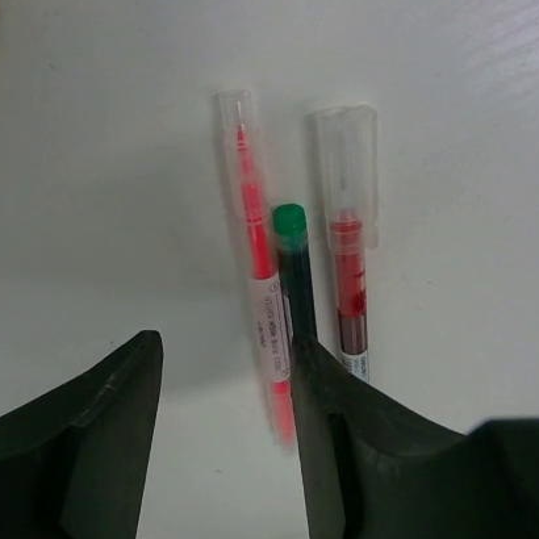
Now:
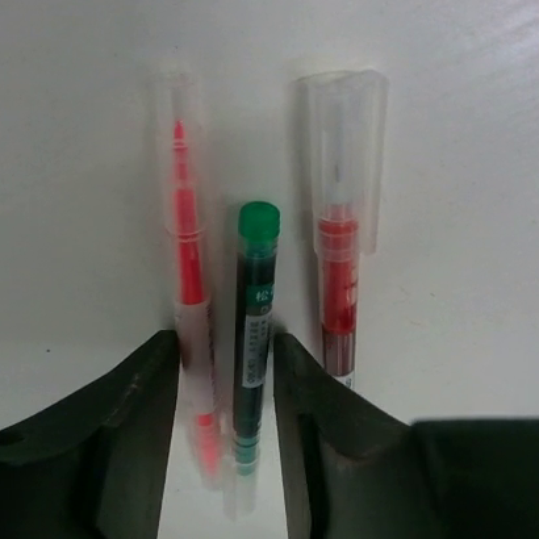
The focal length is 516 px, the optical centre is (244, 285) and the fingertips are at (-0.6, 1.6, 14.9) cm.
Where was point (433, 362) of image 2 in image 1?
[435, 341]
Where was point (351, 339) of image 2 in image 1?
[363, 321]
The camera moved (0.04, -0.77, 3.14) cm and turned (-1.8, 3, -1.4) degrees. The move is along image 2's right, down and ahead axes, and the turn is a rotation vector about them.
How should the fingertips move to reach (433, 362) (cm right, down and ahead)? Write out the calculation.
In image 1: (435, 341)
Lens distortion: small
Without the rotation = (435, 341) rotated by (1.8, -3, 1.4) degrees = (403, 328)
Disparity in y = 328 − 362 = -34 px
Pixels from centre = 328 − 285 = 43 px
Depth = (focal length × move down − pixels from centre × move ahead) ÷ disparity = (516 × (-0.77) − 43 × 3.14) ÷ (-34) = (-397.32 − 135.02) ÷ (-34) = -532.34 ÷ (-34) = 15.7 cm
Right of the camera = (x − centre x) × depth ÷ focal length = (433 − 244) × 15.7 ÷ 516 = 5.8 cm
Down from the camera = (y − centre y) × depth ÷ focal length = (362 − 285) × 15.7 ÷ 516 = 2.3 cm
Offset = (right, down, depth) − fingertips = (5.8, 2.3, 15.7) − (-0.6, 1.6, 14.9) = (6.4, 0.7, 0.8) cm
If I closed now, would that point be between the fingertips? no
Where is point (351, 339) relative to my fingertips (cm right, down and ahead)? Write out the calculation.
In image 1: (363, 321)
Lens distortion: small
Without the rotation = (363, 321) rotated by (1.8, -3, 1.4) degrees = (334, 307)
Disparity in y = 307 − 339 = -32 px
Pixels from centre = 307 − 285 = 22 px
Depth = (focal length × move down − pixels from centre × move ahead) ÷ disparity = (516 × (-0.77) − 22 × 3.14) ÷ (-32) = (-397.32 − 69.08) ÷ (-32) = -466.4 ÷ (-32) = 14.6 cm
Right of the camera = (x − centre x) × depth ÷ focal length = (351 − 244) × 14.6 ÷ 516 = 3.0 cm
Down from the camera = (y − centre y) × depth ÷ focal length = (339 − 285) × 14.6 ÷ 516 = 1.5 cm
Offset = (right, down, depth) − fingertips = (3.0, 1.5, 14.6) − (-0.6, 1.6, 14.9) = (3.6, -0.1, -0.3) cm
If I closed now, would that point be between the fingertips? maybe
